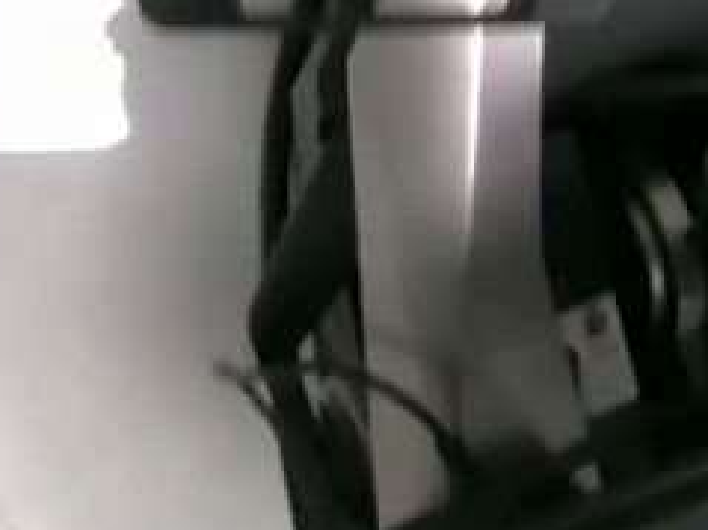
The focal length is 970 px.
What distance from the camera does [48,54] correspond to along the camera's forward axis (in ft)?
2.059

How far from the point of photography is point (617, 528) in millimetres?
237

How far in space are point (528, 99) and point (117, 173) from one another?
1.110 feet

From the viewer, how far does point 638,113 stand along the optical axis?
0.503 m

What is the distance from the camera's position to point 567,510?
0.240m

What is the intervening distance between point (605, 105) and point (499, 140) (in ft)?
0.298

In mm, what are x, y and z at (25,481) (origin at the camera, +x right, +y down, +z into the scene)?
(-250, 163, 729)

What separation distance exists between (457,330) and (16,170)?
357 mm

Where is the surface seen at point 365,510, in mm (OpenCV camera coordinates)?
(5, 124, 504)

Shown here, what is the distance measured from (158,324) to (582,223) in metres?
0.333

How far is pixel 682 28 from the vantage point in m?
0.455

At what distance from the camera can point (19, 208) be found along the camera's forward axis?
2.167 ft

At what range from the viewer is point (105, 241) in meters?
0.679

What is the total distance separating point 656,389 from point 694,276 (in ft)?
0.212

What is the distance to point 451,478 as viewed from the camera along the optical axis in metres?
0.439

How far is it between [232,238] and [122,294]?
8.9 centimetres

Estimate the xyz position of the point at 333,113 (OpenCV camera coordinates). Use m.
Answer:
(-0.010, -0.070, 0.448)

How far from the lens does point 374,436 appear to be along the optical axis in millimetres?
477
